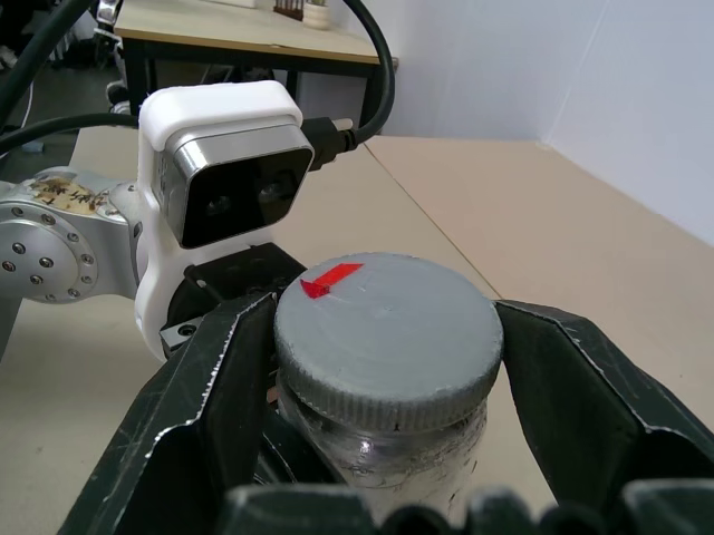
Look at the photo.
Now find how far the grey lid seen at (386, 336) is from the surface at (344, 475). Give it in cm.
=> 3.1 cm
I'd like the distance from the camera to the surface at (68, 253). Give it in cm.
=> 20.6 cm
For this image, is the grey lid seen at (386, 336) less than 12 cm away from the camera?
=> Yep
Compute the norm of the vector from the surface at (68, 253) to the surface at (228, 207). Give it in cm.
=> 11.8 cm
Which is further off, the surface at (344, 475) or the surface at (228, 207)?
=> The surface at (228, 207)
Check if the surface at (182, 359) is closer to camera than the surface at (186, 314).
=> Yep
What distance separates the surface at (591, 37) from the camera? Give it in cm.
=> 73.6 cm
